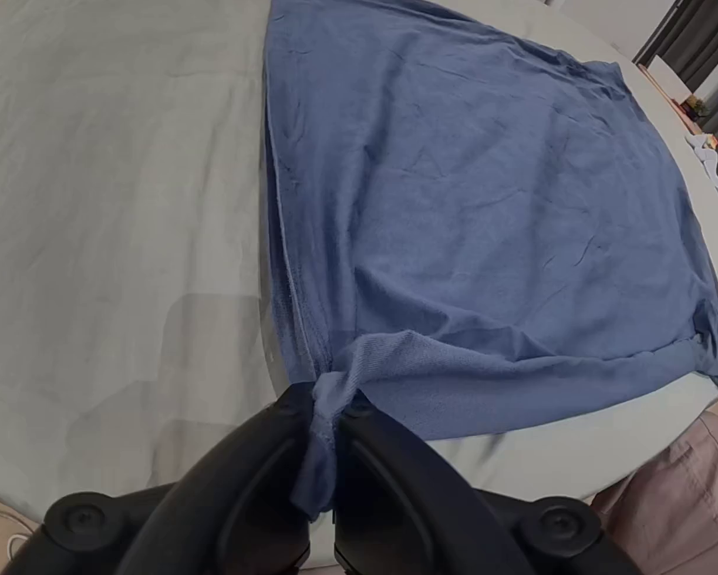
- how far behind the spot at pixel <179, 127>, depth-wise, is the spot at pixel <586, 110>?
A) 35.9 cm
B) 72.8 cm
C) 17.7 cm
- C
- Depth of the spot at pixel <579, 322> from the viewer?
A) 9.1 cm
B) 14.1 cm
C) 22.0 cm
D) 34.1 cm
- C
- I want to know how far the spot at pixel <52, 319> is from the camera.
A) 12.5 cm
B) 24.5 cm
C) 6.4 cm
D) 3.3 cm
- A
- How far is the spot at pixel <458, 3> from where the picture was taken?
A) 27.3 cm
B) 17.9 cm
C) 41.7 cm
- C
